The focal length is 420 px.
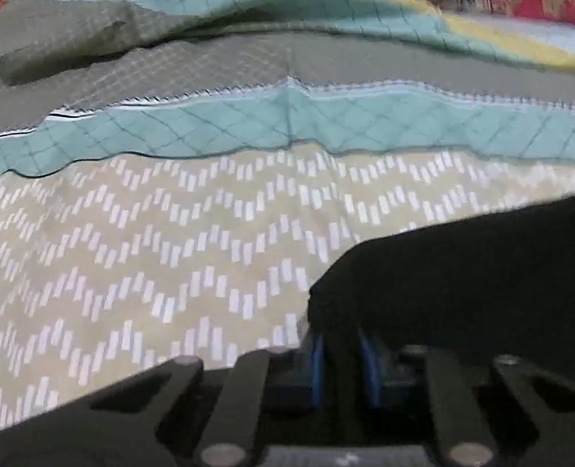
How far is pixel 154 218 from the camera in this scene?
0.792 ft

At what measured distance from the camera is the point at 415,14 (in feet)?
1.281

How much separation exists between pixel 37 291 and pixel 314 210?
0.549ft

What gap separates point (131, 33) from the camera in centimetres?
40.6

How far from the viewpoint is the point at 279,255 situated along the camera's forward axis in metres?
0.215

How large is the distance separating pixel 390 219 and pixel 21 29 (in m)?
0.489

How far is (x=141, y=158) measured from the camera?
28.5 centimetres

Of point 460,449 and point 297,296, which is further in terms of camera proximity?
point 297,296

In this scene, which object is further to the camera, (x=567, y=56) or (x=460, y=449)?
(x=567, y=56)

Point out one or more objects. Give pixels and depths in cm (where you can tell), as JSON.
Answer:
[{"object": "patterned bedspread", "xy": [111, 251], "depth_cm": 22.5}, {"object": "black pants", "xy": [562, 285]}]

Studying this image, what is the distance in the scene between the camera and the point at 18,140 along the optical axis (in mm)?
322

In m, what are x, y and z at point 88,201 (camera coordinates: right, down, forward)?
(-0.132, -0.021, 0.256)

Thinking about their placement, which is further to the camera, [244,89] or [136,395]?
[244,89]

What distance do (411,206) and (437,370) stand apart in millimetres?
165

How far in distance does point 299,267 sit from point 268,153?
10.0 centimetres

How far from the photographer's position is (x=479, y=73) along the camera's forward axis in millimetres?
358

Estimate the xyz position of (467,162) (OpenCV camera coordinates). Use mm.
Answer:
(122, -50, 268)

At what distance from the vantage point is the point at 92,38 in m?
0.399
